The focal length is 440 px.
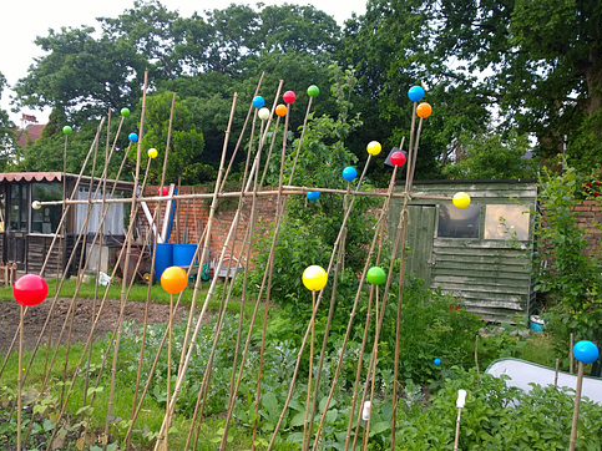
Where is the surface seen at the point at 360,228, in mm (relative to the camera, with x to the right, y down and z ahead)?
(525, 28, 3883)

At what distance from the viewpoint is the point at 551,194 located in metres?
3.55

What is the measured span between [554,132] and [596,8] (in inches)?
108

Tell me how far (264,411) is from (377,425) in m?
0.68

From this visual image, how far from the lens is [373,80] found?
14.4 m

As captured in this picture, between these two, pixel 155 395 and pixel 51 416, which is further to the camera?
pixel 155 395

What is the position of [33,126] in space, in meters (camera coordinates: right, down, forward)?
(-20.04, -7.40, 32.16)

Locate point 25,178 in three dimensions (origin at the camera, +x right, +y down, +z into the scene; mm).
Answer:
(-5273, -894, 8226)

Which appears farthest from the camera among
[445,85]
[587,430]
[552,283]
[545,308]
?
[445,85]

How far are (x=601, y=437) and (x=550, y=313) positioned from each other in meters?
1.68

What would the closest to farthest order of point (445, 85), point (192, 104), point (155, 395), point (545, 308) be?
point (155, 395), point (545, 308), point (445, 85), point (192, 104)

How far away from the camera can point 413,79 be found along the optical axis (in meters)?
11.5

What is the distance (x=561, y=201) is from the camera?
3.51 metres

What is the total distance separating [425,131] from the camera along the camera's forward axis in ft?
35.7

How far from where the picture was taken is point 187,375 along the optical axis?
298cm

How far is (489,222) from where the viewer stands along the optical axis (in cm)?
688

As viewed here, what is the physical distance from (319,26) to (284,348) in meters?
15.6

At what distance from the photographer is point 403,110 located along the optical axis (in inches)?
438

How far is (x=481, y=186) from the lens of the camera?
6.92 meters

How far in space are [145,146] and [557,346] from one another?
937 cm

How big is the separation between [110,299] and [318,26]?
13.6 meters

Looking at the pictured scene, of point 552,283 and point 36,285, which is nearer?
point 36,285

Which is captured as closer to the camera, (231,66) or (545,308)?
(545,308)
